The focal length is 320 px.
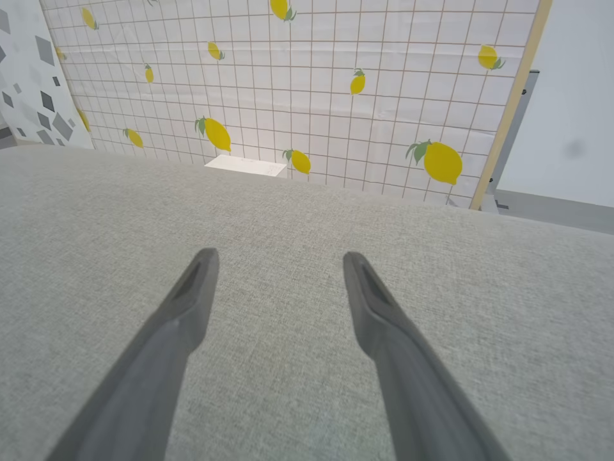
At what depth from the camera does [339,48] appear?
66.9 centimetres

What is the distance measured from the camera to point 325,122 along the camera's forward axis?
0.767m

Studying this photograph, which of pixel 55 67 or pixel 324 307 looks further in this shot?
pixel 55 67

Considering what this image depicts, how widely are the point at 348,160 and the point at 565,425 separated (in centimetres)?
71.5

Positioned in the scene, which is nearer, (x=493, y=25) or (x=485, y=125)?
(x=493, y=25)

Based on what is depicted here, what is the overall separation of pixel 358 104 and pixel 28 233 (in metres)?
0.664

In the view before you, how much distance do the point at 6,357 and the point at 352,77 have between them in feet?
2.374

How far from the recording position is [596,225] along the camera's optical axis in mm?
866

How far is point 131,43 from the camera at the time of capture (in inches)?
31.73

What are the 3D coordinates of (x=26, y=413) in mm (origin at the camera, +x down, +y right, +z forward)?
(78, -118, 116)

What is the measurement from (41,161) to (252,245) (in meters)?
0.336

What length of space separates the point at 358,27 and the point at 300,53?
0.130 m

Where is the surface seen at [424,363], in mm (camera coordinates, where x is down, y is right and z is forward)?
(29, 25, 71)

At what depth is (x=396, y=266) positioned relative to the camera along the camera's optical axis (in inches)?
8.06

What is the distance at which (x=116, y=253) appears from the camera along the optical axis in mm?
201

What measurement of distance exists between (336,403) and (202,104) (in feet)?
2.892

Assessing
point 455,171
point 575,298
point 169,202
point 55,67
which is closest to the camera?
point 575,298

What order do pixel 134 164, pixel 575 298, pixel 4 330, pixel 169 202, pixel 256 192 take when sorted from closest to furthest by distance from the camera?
pixel 4 330, pixel 575 298, pixel 169 202, pixel 256 192, pixel 134 164

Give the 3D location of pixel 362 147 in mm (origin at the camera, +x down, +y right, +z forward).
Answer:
(-197, 131, 773)

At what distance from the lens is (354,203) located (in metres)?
0.278

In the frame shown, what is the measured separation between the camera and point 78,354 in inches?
5.51

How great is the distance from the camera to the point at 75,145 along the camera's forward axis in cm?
111.5

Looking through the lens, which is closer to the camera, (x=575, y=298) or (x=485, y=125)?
(x=575, y=298)
